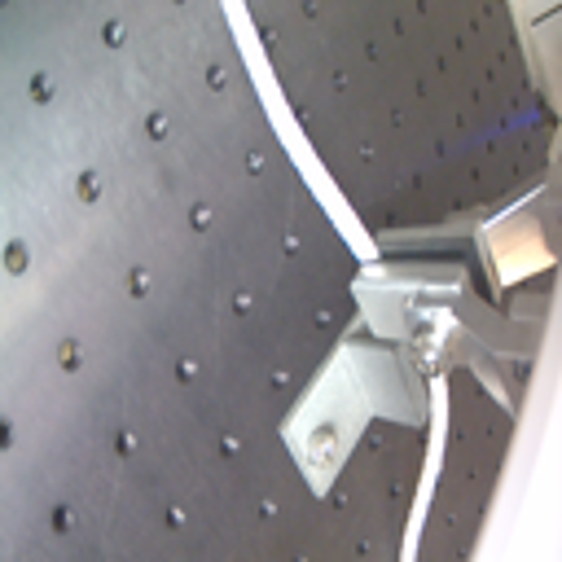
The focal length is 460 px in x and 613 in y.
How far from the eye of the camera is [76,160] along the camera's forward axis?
0.366ft

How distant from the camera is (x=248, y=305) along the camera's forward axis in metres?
0.14

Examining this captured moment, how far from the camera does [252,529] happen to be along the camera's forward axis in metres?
0.14

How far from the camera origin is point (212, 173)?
136 millimetres

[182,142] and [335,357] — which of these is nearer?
[182,142]

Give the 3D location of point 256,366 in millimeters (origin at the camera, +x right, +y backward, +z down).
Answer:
(-6, -145, 21)

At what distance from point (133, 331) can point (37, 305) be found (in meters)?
0.03

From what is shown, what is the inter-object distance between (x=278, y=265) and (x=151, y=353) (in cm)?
4.8

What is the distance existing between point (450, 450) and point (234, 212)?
5.75 inches

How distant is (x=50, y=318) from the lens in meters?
0.11

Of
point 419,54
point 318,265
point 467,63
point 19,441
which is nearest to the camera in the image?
point 19,441

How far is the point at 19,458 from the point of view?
0.334 feet

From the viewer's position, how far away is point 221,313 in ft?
0.45

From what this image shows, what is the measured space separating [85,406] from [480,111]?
0.737 ft

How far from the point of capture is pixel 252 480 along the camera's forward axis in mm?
143

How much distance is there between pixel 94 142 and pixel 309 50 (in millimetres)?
83

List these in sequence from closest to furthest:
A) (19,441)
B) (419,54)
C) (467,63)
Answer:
(19,441)
(419,54)
(467,63)

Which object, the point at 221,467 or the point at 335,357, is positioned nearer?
the point at 221,467

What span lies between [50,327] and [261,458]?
0.241ft

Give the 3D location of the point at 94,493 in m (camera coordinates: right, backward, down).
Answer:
(-0.049, -0.113, 0.043)

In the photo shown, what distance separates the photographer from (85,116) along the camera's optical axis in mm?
113

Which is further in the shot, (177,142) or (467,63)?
(467,63)

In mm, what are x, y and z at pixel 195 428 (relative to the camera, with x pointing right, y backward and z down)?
(-24, -132, 33)
